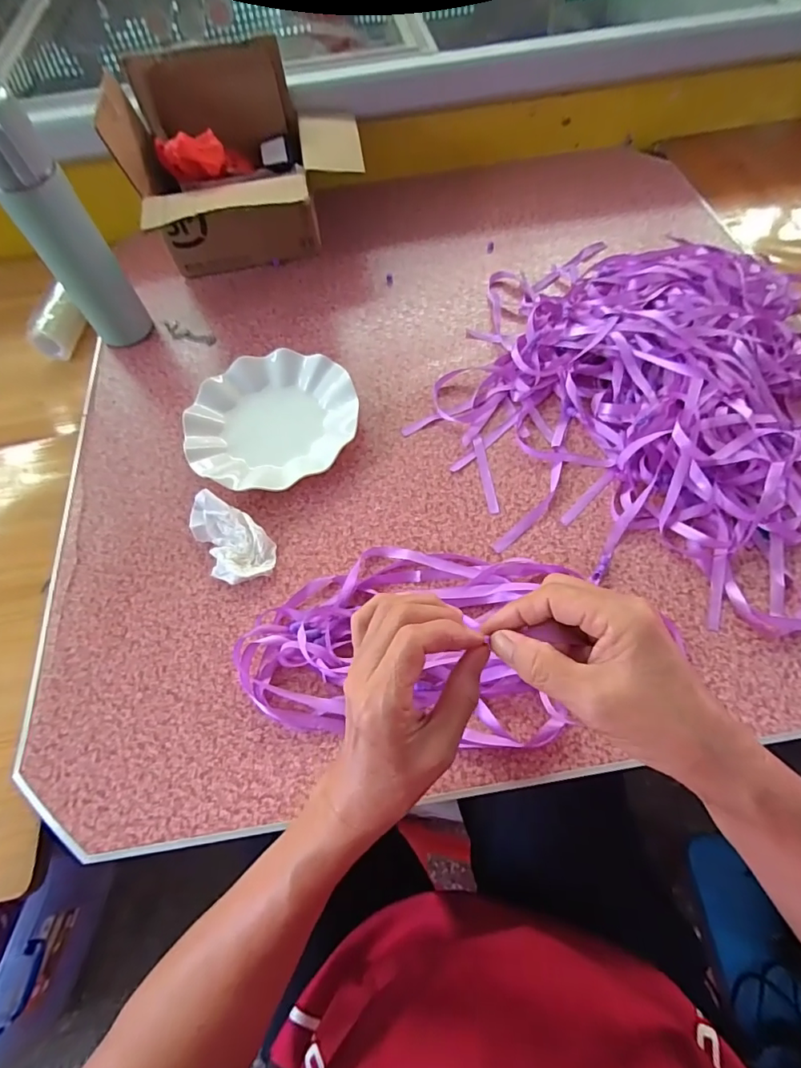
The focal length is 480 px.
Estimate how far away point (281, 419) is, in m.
0.508
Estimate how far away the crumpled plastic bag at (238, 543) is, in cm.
45.9
